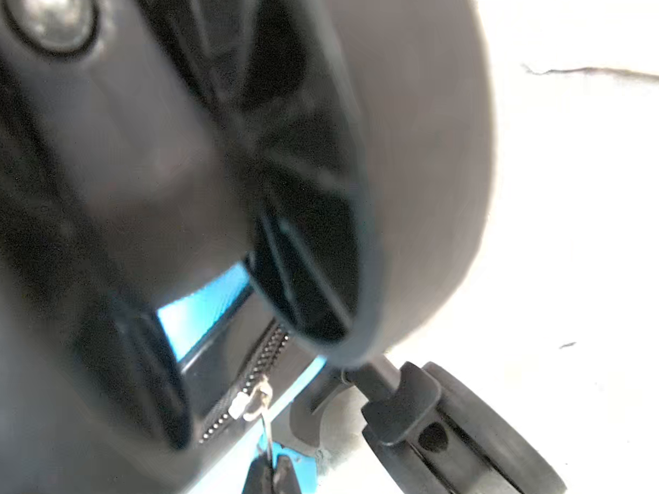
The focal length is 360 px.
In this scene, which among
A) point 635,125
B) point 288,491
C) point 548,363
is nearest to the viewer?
point 288,491

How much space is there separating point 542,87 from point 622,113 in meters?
0.05

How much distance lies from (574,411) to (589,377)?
1.5 centimetres

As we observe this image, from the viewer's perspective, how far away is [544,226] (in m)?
0.22

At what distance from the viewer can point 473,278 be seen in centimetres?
21.7

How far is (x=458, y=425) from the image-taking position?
0.439 feet

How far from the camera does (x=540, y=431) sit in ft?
0.56

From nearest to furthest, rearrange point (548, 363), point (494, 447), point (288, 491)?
1. point (288, 491)
2. point (494, 447)
3. point (548, 363)

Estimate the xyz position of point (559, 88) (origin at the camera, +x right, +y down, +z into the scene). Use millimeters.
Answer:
(136, -89, 260)

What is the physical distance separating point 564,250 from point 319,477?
16.5cm

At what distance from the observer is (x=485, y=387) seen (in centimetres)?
18.5

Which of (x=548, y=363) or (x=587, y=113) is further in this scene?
(x=587, y=113)

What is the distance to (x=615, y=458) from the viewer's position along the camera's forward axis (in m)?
0.16

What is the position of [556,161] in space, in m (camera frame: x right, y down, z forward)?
(0.122, -0.043, 0.234)

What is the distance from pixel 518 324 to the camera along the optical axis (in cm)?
19.5

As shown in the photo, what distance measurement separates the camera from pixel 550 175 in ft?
0.76

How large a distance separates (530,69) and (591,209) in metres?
0.11

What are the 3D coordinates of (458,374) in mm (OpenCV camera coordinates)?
(62, 60, 193)

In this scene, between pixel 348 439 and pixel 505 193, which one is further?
pixel 505 193

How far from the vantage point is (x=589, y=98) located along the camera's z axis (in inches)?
9.72

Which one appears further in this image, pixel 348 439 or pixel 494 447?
pixel 348 439

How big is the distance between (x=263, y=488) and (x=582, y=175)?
0.22 m
